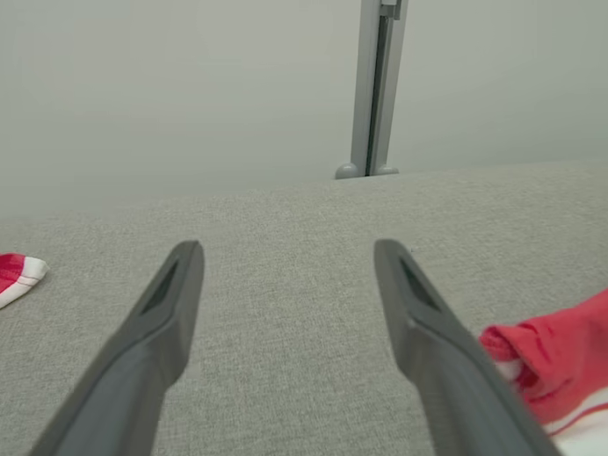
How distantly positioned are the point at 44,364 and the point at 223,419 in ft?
0.340

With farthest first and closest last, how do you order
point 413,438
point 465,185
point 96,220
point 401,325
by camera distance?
point 465,185 → point 96,220 → point 413,438 → point 401,325

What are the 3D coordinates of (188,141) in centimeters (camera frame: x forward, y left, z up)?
(68.0, 18.3, 13.6)

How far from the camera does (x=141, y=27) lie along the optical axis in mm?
583

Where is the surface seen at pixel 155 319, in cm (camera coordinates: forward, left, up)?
(7.8, 2.7, -1.7)

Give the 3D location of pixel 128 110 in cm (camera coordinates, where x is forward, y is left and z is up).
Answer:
(63.8, 26.3, 17.6)

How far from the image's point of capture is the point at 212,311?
0.823 ft

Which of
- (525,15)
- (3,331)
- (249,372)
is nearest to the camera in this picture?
(249,372)

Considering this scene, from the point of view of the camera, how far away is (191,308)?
90 mm

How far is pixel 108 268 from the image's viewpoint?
0.291 m

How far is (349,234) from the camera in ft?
1.056

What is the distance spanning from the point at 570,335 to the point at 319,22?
57.5cm

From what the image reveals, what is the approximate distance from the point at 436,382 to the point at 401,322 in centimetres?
1.5

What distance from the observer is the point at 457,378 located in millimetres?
70

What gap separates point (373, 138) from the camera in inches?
29.14

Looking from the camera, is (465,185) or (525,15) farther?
(525,15)

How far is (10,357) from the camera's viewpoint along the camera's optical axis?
225 millimetres

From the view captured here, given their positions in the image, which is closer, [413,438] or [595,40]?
[413,438]

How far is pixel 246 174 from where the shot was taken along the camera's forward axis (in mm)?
729

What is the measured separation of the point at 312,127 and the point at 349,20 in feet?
0.557

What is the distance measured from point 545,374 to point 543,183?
0.297m

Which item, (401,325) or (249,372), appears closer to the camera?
(401,325)

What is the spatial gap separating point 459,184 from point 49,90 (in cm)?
56.8
